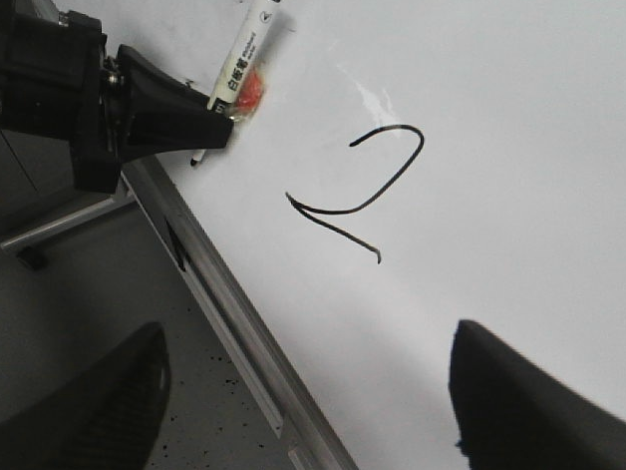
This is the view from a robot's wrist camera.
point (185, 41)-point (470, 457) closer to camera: Point (470, 457).
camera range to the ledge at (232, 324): 13 inches.
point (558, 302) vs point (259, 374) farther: Point (259, 374).
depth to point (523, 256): 9 inches.
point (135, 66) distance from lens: 11 inches.
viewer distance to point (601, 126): 9 inches.
